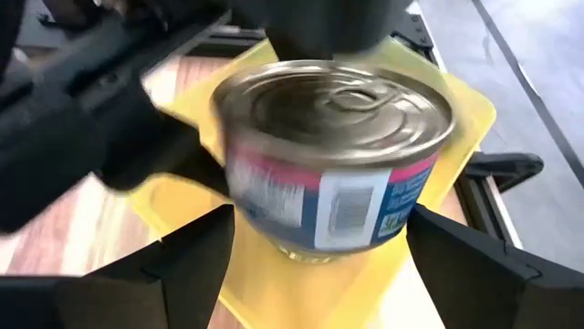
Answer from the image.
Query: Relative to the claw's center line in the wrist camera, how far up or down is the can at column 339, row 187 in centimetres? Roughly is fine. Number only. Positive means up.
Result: +2
